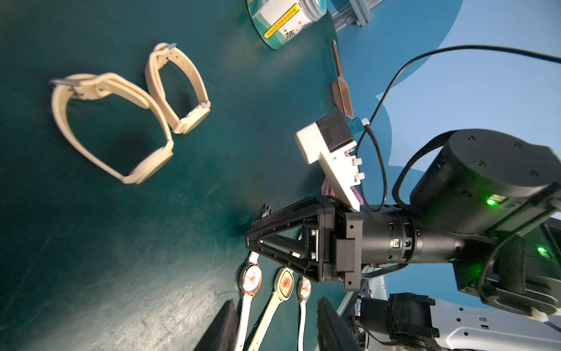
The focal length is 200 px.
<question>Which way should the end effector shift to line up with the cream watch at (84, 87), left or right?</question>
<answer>Left.</answer>
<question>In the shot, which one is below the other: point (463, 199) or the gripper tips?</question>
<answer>The gripper tips.</answer>
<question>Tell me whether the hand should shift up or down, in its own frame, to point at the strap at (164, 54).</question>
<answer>Up.</answer>
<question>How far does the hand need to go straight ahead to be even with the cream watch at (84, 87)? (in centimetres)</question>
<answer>7.0cm.</answer>
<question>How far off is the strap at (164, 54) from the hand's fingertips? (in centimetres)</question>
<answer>19.1cm.</answer>
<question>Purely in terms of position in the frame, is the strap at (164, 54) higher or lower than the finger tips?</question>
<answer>Higher.</answer>
